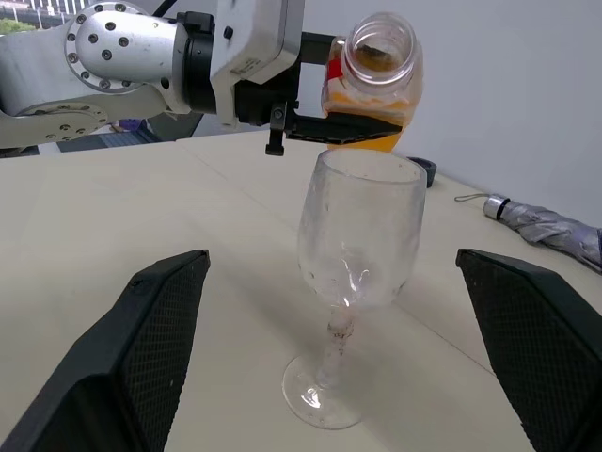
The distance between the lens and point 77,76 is 22 cm.
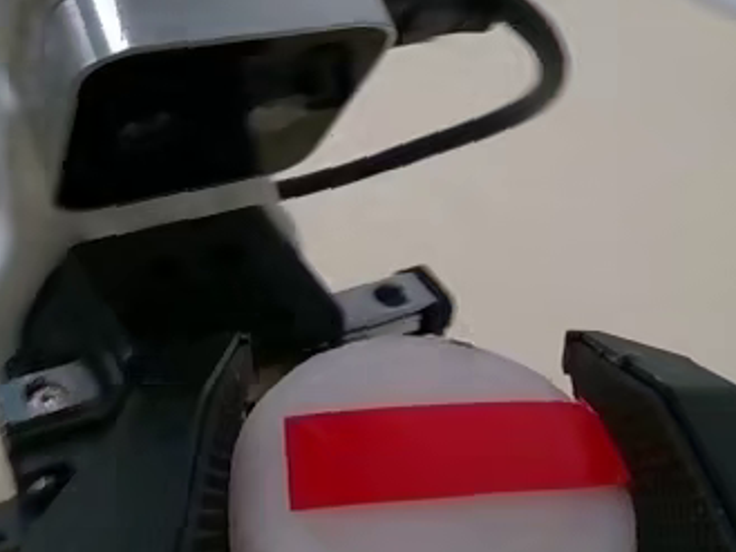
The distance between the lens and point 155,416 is 8 cm.
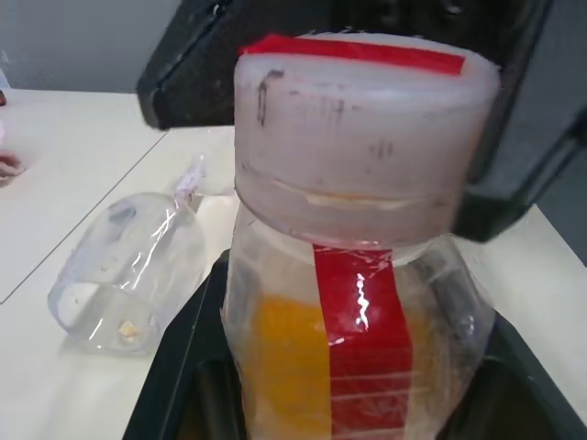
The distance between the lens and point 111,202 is 34 cm.
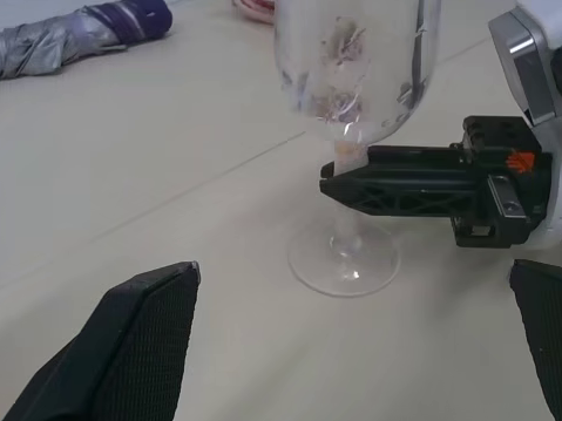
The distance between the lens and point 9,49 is 47 cm.
